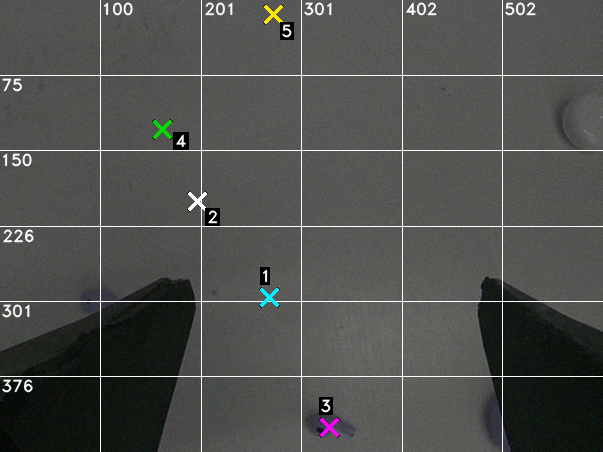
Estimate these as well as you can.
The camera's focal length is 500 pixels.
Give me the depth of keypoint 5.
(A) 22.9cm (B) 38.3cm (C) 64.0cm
(B) 38.3cm
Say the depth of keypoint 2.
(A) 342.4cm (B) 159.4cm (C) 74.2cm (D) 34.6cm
(D) 34.6cm
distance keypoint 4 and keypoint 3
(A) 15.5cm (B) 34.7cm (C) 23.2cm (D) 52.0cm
(C) 23.2cm
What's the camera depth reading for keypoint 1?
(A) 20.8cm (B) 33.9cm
(B) 33.9cm
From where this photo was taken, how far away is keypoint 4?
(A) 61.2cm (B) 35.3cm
(B) 35.3cm
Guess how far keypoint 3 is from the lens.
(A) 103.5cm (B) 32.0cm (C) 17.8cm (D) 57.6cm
(B) 32.0cm
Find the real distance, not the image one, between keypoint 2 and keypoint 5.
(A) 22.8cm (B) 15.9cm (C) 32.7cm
(B) 15.9cm
